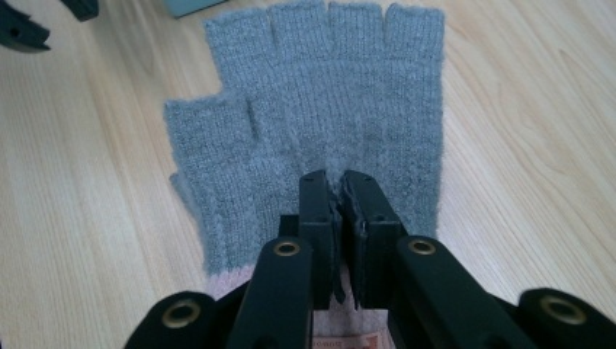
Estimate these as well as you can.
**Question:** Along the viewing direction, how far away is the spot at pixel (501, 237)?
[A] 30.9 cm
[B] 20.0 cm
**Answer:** B

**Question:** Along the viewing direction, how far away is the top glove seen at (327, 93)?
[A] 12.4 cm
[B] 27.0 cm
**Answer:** A

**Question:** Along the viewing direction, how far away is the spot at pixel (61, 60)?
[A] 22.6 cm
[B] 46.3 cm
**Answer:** A

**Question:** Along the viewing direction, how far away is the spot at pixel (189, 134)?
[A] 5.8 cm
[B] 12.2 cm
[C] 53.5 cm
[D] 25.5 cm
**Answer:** B

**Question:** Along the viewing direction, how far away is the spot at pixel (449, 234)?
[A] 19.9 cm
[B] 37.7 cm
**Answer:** A

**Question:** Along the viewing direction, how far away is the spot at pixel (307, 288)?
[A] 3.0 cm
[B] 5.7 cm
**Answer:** B

